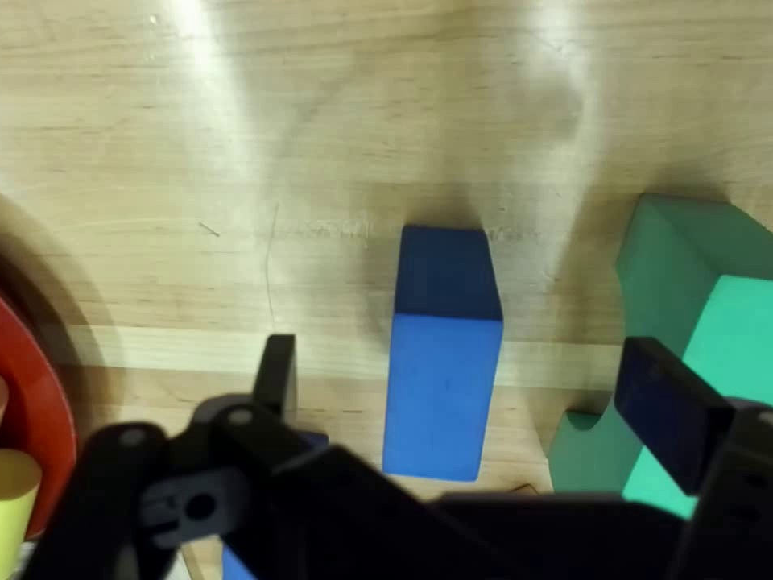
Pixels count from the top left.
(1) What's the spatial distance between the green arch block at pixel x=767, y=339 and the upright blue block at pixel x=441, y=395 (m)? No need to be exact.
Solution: Approximately 0.10m.
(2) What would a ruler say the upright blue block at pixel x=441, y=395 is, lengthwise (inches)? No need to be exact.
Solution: Approximately 4in.
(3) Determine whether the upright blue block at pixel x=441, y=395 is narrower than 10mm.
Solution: No.
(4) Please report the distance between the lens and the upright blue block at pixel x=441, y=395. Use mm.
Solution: Approximately 193mm.
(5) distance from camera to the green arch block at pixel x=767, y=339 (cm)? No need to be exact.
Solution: Approximately 18cm.
